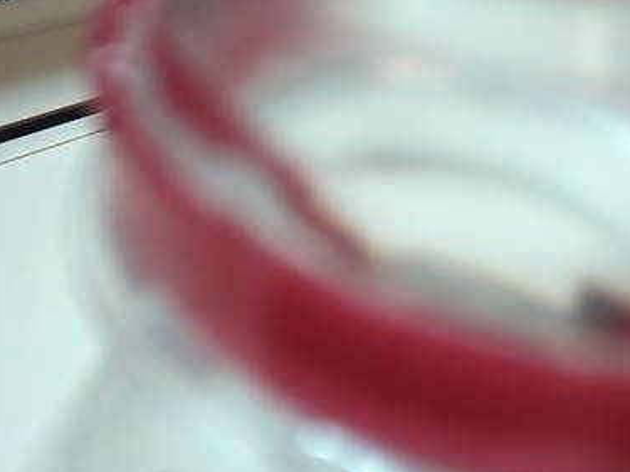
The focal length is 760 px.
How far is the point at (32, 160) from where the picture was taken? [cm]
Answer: 39.0
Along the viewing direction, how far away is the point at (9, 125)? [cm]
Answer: 41.1
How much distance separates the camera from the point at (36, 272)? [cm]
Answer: 33.0
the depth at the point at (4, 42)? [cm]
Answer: 47.5
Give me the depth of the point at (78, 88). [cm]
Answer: 44.7
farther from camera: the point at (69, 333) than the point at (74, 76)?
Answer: no
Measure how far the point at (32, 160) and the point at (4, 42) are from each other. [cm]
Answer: 12.2
